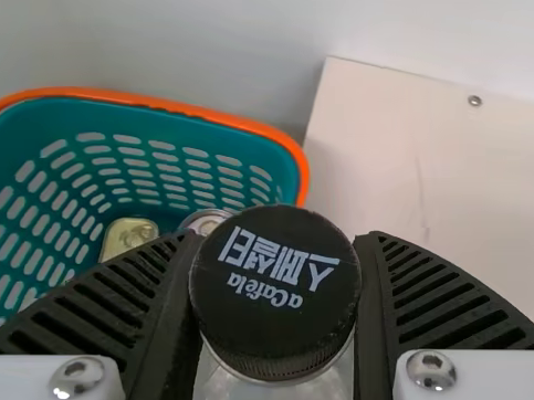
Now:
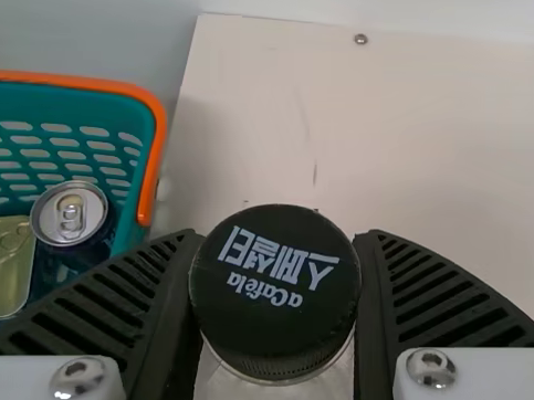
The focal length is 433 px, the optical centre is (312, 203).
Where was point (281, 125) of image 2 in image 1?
[396, 178]
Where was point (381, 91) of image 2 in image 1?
[492, 156]
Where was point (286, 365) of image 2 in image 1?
on the gripper
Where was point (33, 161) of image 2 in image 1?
[164, 174]
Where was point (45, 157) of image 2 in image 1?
[176, 172]
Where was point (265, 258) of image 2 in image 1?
moved
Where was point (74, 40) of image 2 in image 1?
[206, 62]
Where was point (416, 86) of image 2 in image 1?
[525, 156]
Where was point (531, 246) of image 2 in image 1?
out of view
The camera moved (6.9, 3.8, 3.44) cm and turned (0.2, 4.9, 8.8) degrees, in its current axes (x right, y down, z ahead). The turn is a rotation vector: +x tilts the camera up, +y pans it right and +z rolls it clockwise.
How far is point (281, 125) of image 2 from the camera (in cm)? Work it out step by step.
Same point in image 1: (396, 178)
Lens distortion: small
With the camera's turn undone = (396, 178) rotated by (-0.2, -4.9, -8.8) degrees = (354, 170)
Disparity in x = 354 − 281 = 73 px
Pixels from centre = 354 − 312 = 42 px
Depth = (focal length × move right − pixels from centre × move ahead) / disparity = (433 × 6.9 − 42 × 3.44) / 73 = (2987.7 − 144.48) / 73 = 2843.22 / 73 = 38.9 cm
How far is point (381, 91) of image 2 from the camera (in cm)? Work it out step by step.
Same point in image 1: (492, 156)
Lens distortion: small
With the camera's turn undone = (492, 156) rotated by (-0.2, -4.9, -8.8) degrees = (441, 136)
Disparity in x = 441 − 381 = 60 px
Pixels from centre = 441 − 312 = 129 px
Depth = (focal length × move right − pixels from centre × move ahead) / disparity = (433 × 6.9 − 129 × 3.44) / 60 = (2987.7 − 443.76) / 60 = 2543.94 / 60 = 42.4 cm
